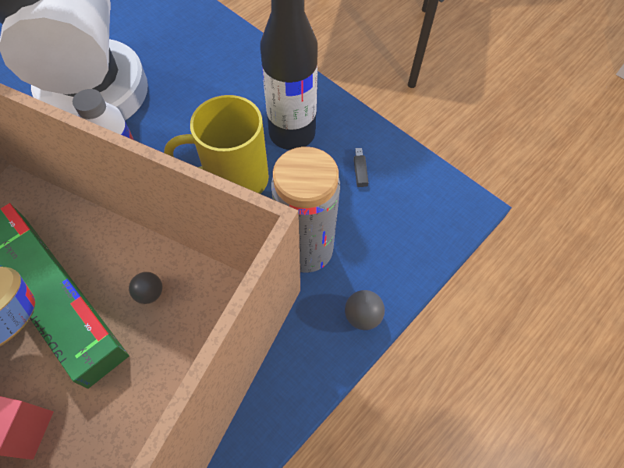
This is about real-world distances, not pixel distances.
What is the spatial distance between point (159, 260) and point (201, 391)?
240 millimetres

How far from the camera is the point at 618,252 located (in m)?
1.365

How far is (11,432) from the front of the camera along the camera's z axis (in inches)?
16.16

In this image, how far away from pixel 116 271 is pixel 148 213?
3.06 inches

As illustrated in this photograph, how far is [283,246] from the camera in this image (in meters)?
0.386

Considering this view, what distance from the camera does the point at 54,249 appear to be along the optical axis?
54.9cm

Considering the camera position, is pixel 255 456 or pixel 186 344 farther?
pixel 186 344

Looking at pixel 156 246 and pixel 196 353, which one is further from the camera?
pixel 156 246

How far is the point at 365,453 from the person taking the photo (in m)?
1.121

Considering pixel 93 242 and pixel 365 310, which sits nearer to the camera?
pixel 365 310

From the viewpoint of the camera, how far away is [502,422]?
3.791ft

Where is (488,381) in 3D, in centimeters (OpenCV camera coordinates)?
(42.8, 35.6, 119.9)

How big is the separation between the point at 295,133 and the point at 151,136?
7.35 inches

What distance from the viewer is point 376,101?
63.32 inches

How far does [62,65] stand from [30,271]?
8.99 inches

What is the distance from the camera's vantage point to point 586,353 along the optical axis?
4.044ft

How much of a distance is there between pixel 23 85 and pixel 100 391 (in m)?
0.438

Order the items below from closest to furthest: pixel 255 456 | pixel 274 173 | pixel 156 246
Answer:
pixel 274 173 → pixel 255 456 → pixel 156 246

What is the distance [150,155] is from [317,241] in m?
0.171

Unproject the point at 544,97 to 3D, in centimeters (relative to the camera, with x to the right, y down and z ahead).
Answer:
(76.5, -45.0, 162.6)

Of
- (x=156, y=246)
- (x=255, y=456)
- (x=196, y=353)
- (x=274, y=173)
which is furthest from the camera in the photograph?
(x=156, y=246)

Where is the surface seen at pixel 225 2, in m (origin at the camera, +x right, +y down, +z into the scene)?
(-0.320, -0.852, 1.823)

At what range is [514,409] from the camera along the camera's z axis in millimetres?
1169
